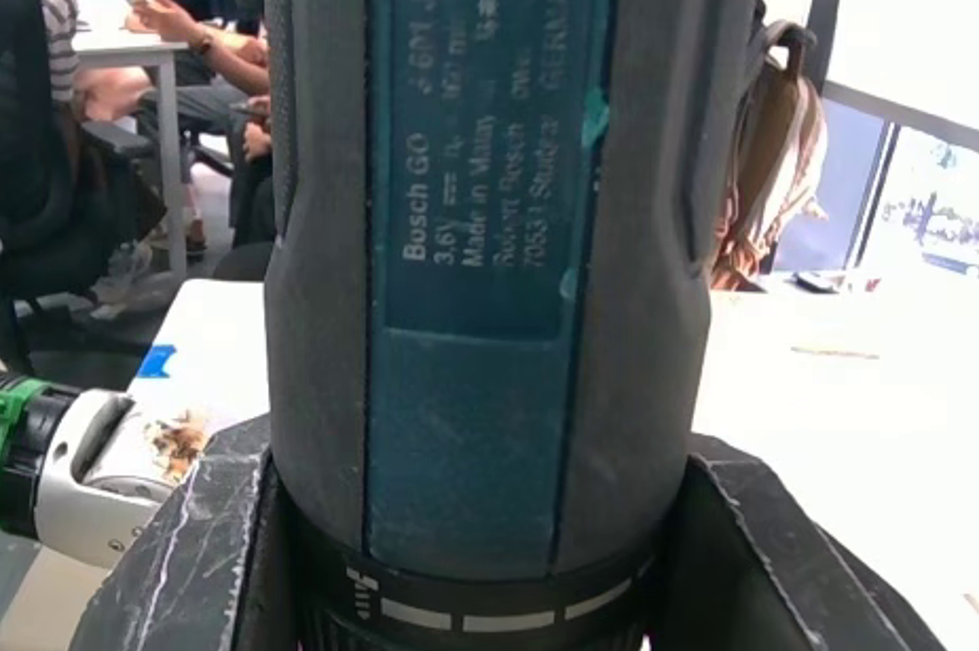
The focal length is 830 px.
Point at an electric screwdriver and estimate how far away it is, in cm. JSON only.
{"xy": [502, 144], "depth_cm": 5.7}
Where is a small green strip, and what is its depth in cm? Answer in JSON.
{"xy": [5, 404], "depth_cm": 27.6}
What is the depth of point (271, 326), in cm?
6.9
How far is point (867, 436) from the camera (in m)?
0.45
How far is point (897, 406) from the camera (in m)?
0.48
